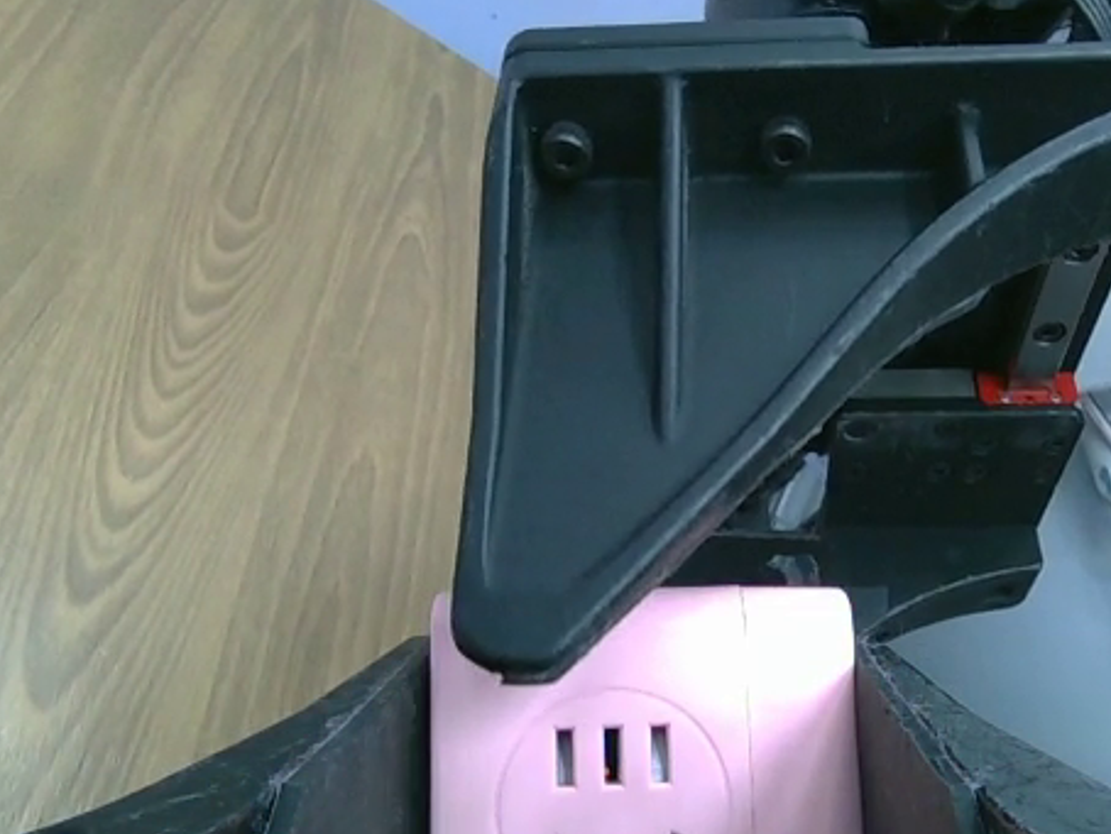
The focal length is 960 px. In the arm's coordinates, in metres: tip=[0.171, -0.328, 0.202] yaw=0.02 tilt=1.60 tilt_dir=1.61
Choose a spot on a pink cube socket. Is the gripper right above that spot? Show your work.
Pink cube socket: pixel (635, 818)
Spot straight below the gripper: (649, 655)
Error right in the picture ≈ -0.003 m
Error up in the picture ≈ -0.028 m
Picture right, in the arm's axes = (cos(yaw), sin(yaw)) = (cos(0.02), sin(0.02)) = (1.000, 0.020)
Picture up, in the arm's axes = (-sin(yaw), cos(yaw)) = (-0.020, 1.000)
Move = error right · picture right + error up · picture up = -0.003 · (1.000, 0.020) + (-0.028) · (-0.020, 1.000) = (-0.002, -0.028) m
New position = tip + move = (0.171, -0.328) + (-0.002, -0.028) = (0.169, -0.356) m
Length of the move = √((-0.002)² + (-0.028)²) = 0.028 m
Lined up (within 0.02 m)? 0.028 ≥ 0.02, so no
